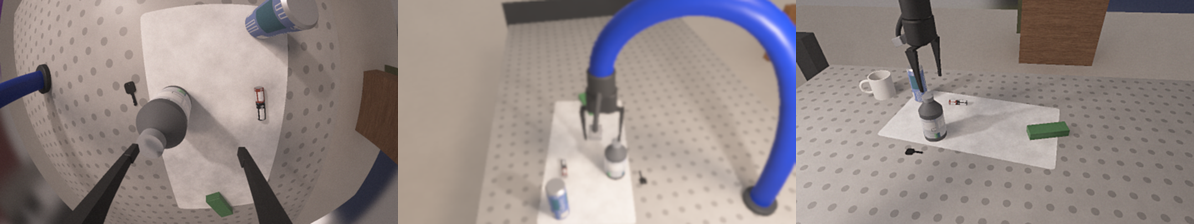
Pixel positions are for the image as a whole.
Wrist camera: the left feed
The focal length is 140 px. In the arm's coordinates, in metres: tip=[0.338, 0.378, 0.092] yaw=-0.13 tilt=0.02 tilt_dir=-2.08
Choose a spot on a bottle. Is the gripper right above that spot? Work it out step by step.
Bottle: at (163, 121)
Where the gripper would land: (195, 98)
Gap right in the picture ≈ -0.030 m
Gap up in the picture ≈ 0.008 m (measured in the arm's xy plane; from this camera angle, the point appears below the landing spot)
Picture right, in the arm's axes = (cos(yaw), sin(yaw)) = (cos(-0.13), sin(-0.13)) = (0.992, -0.130)
Picture up, in the arm's axes = (-sin(yaw), cos(yaw)) = (0.130, 0.992)
Move = gap right × picture right + gap up × picture up = -0.030 × (0.992, -0.130) + 0.008 × (0.130, 0.992) = (-0.029, 0.012) m
New position = tip + move = (0.338, 0.378) + (-0.029, 0.012) = (0.309, 0.390) m
Length of the move = √((-0.029)² + 0.012²) = 0.031 m
Lined up (within 0.02 m)? 0.031 ≥ 0.02, so no
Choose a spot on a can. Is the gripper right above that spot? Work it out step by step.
Can: at (281, 17)
Where the gripper would land: (195, 98)
Gap right in the picture ≈ 0.093 m
Gap up in the picture ≈ 0.126 m
Picture right, in the arm's axes = (cos(yaw), sin(yaw)) = (cos(-0.13), sin(-0.13)) = (0.992, -0.130)
Picture up, in the arm's axes = (-sin(yaw), cos(yaw)) = (0.130, 0.992)
Move = gap right × picture right + gap up × picture up = 0.093 × (0.992, -0.130) + 0.126 × (0.130, 0.992) = (0.109, 0.113) m
New position = tip + move = (0.338, 0.378) + (0.109, 0.113) = (0.447, 0.491) m
Length of the move = √(0.109² + 0.113²) = 0.157 m
Lined up (within 0.02 m)? 0.157 ≥ 0.02, so no
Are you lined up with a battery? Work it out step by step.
Battery: at (260, 103)
Where the gripper would land: (195, 98)
Gap right in the picture ≈ 0.121 m
Gap up in the picture ≈ 0.001 m
Picture right, in the arm's axes = (cos(yaw), sin(yaw)) = (cos(-0.13), sin(-0.13)) = (0.992, -0.130)
Picture up, in the arm's axes = (-sin(yaw), cos(yaw)) = (0.130, 0.992)
Move = gap right × picture right + gap up × picture up = 0.121 × (0.992, -0.130) + 0.001 × (0.130, 0.992) = (0.120, -0.015) m
New position = tip + move = (0.338, 0.378) + (0.120, -0.015) = (0.458, 0.363) m
Length of the move = √(0.120² + (-0.015)²) = 0.121 m
Lined up (within 0.02 m)? 0.121 ≥ 0.02, so no
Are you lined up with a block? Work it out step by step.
Block: at (218, 204)
Where the gripper would land: (195, 98)
Gap right in the picture ≈ 0.070 m
Gap up in the picture ≈ -0.304 m
Picture right, in the arm's axes = (cos(yaw), sin(yaw)) = (cos(-0.13), sin(-0.13)) = (0.992, -0.130)
Picture up, in the arm's axes = (-sin(yaw), cos(yaw)) = (0.130, 0.992)
Move = gap right × picture right + gap up × picture up = 0.070 × (0.992, -0.130) + (-0.304) × (0.130, 0.992) = (0.030, -0.311) m
New position = tip + move = (0.338, 0.378) + (0.030, -0.311) = (0.368, 0.067) m
Length of the move = √(0.030² + (-0.311)²) = 0.312 m
Lined up (within 0.02 m)? 0.312 ≥ 0.02, so no
